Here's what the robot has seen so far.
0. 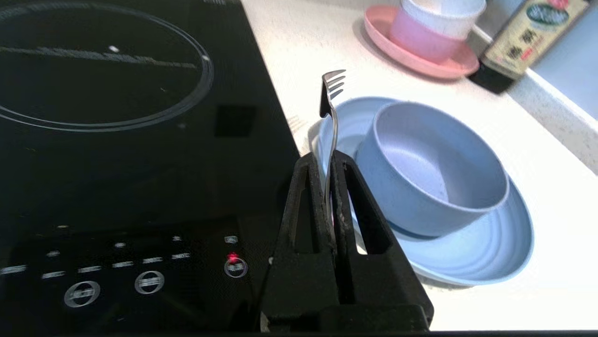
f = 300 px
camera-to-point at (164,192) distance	18.9 cm
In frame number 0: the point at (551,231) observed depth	26.5 cm
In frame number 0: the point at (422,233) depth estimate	20.7 cm
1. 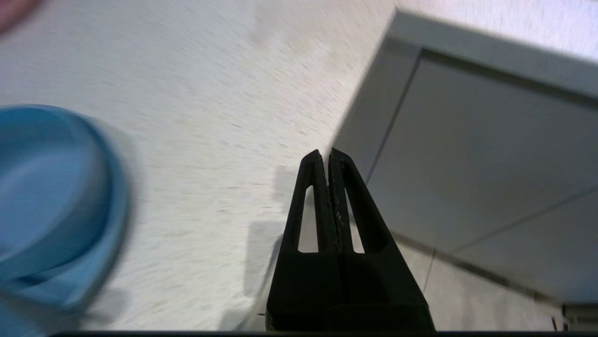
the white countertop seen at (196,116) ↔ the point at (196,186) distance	7.3 cm
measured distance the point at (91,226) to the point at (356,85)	25.0 cm
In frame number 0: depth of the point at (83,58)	24.9 cm
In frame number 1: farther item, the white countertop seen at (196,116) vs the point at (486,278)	the point at (486,278)
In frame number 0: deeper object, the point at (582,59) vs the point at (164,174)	the point at (582,59)
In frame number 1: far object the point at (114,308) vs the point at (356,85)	the point at (356,85)
